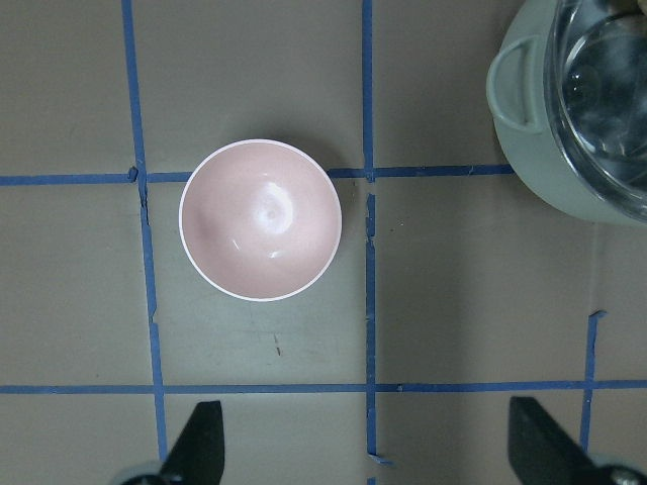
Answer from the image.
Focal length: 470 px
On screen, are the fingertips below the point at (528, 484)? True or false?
False
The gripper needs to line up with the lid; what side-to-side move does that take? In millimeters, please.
230 millimeters to the right
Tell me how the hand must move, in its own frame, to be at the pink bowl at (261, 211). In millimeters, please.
82 millimeters to the left / 54 millimeters up / 334 millimeters forward
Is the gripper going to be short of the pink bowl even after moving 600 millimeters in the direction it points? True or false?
False
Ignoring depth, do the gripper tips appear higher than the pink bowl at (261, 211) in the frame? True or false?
False
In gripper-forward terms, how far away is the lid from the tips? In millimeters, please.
286 millimeters
